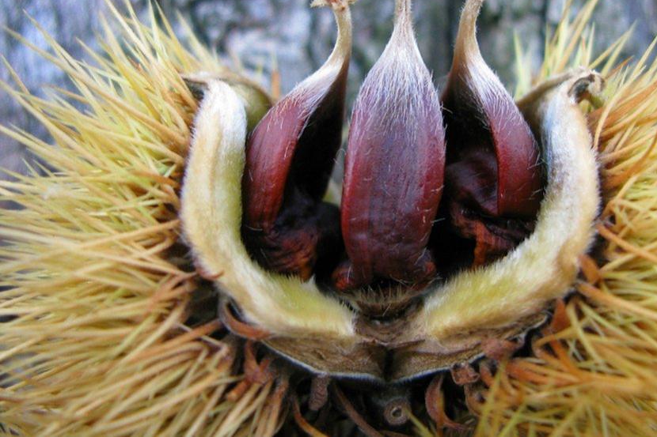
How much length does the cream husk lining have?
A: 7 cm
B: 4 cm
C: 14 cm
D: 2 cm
B

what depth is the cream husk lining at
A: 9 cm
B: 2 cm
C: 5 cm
A

